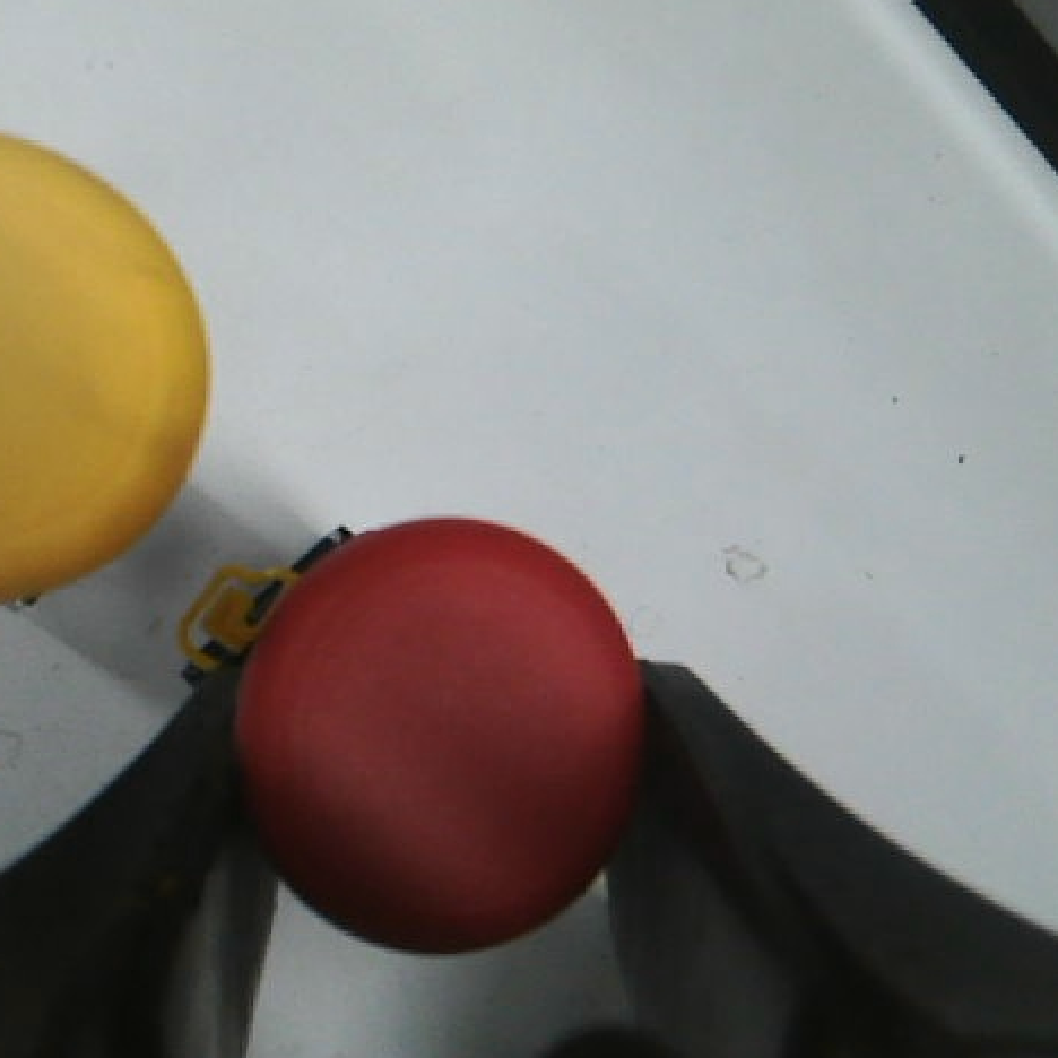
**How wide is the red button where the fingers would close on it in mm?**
38

